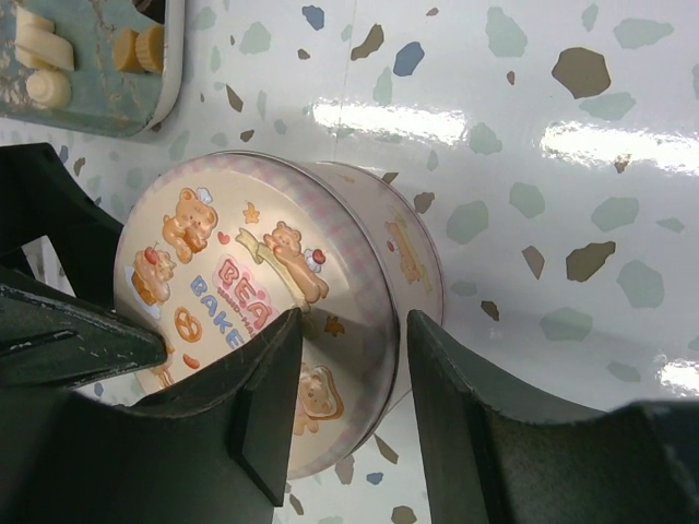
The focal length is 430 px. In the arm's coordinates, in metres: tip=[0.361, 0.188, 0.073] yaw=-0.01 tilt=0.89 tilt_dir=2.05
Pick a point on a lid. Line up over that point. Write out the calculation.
Lid: pixel (234, 240)
Spot straight below the gripper: (354, 320)
Error right in the picture ≈ -0.044 m
Error up in the picture ≈ 0.028 m
Picture right, in the arm's axes = (cos(yaw), sin(yaw)) = (cos(-0.01), sin(-0.01)) = (1.000, -0.010)
Picture up, in the arm's axes = (-sin(yaw), cos(yaw)) = (0.010, 1.000)
Move = error right × picture right + error up × picture up = -0.044 × (1.000, -0.010) + 0.028 × (0.010, 1.000) = (-0.044, 0.028) m
Goal = tip + move = (0.361, 0.188) + (-0.044, 0.028) = (0.317, 0.216) m
Length of the move = √((-0.044)² + 0.028²) = 0.052 m
Lined up to begin with (within 0.02 m)? 0.052 ≥ 0.02, so no
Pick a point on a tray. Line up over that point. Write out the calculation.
Tray: pixel (113, 104)
Spot straight below the gripper: (354, 320)
Error right in the picture ≈ -0.220 m
Error up in the picture ≈ 0.113 m
Picture right, in the arm's axes = (cos(yaw), sin(yaw)) = (cos(-0.01), sin(-0.01)) = (1.000, -0.010)
Picture up, in the arm's axes = (-sin(yaw), cos(yaw)) = (0.010, 1.000)
Move = error right × picture right + error up × picture up = -0.220 × (1.000, -0.010) + 0.113 × (0.010, 1.000) = (-0.219, 0.115) m
Goal = tip + move = (0.361, 0.188) + (-0.219, 0.115) = (0.142, 0.303) m
Length of the move = √((-0.219)² + 0.115²) = 0.247 m
Lined up to begin with (within 0.02 m)? 0.247 ≥ 0.02, so no
